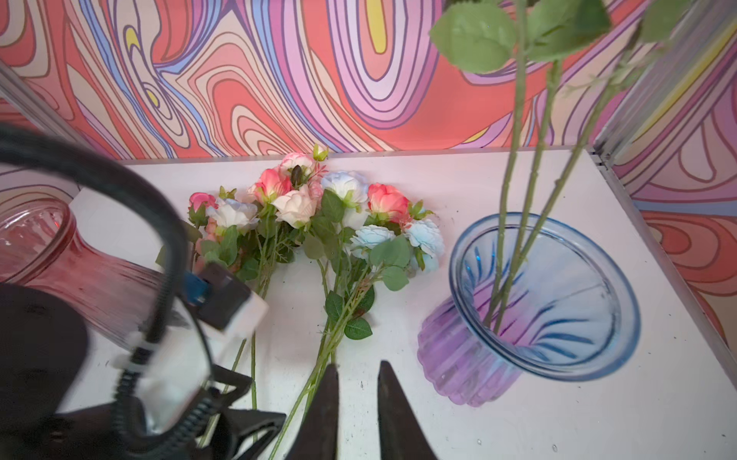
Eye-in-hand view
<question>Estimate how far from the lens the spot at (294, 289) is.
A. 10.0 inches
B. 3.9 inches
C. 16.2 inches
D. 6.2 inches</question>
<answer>C.</answer>
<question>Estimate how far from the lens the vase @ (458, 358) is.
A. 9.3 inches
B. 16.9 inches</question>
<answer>A.</answer>
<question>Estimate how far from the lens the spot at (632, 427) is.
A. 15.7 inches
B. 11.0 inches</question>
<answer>B.</answer>
